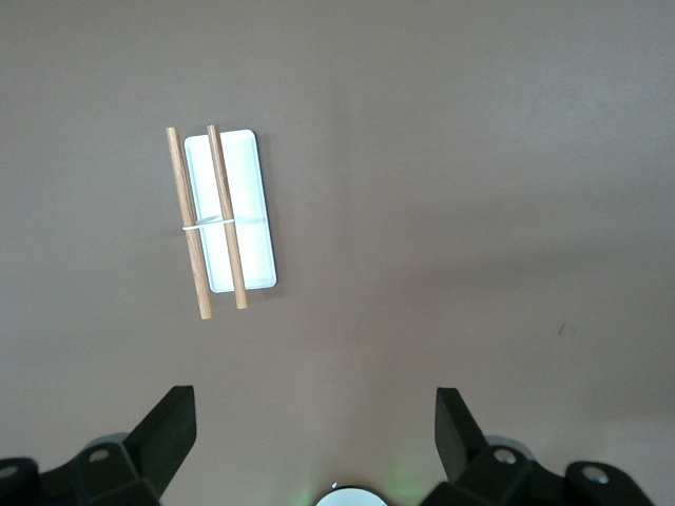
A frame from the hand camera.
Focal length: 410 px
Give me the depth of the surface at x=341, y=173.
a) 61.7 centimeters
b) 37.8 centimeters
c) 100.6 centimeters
a
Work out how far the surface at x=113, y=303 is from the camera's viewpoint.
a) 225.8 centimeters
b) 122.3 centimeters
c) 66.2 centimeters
c
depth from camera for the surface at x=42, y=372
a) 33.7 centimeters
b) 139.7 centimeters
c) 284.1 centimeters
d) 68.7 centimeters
d
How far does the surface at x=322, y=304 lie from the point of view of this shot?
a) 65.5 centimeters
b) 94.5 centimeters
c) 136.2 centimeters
a
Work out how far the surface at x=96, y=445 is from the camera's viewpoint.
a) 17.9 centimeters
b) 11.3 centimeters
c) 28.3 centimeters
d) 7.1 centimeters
b
